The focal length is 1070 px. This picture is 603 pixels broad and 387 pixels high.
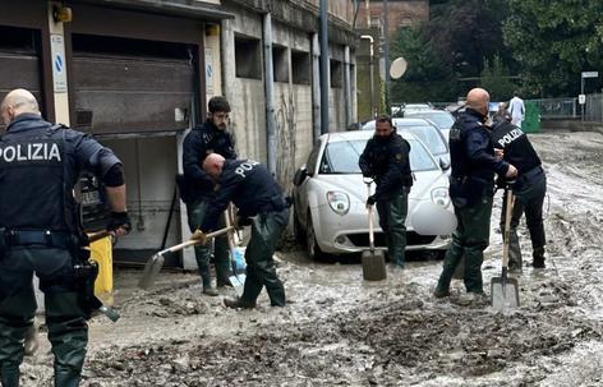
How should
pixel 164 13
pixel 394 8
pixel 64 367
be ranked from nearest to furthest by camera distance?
pixel 64 367
pixel 164 13
pixel 394 8

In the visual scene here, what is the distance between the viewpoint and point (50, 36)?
9890 mm

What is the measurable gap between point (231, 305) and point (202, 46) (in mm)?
4209

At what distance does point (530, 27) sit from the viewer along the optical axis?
191ft

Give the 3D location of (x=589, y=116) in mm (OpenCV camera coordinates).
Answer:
(14514, -3862, 53736)

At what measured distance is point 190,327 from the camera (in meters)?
9.13

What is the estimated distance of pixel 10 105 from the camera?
6.23 m

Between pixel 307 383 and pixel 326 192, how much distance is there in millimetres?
6170

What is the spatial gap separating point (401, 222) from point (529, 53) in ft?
160

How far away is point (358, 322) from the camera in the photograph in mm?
8968

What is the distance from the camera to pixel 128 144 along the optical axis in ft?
41.9

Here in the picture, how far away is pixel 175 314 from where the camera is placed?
9767 mm

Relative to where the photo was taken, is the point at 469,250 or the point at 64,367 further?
the point at 469,250

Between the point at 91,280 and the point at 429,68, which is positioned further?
the point at 429,68

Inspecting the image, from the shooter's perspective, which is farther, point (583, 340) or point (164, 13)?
point (164, 13)

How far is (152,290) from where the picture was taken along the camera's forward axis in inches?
437

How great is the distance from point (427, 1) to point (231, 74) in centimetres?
5820

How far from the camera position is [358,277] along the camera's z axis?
1183 cm

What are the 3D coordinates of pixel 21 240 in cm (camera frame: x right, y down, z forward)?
(-157, 27, 602)

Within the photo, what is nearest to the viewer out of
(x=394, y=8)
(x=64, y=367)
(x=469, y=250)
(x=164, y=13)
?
(x=64, y=367)

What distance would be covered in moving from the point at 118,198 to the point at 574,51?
5365cm

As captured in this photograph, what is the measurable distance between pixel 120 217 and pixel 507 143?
20.0 ft

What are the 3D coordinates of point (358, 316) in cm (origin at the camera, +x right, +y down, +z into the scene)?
(50, 107, 934)
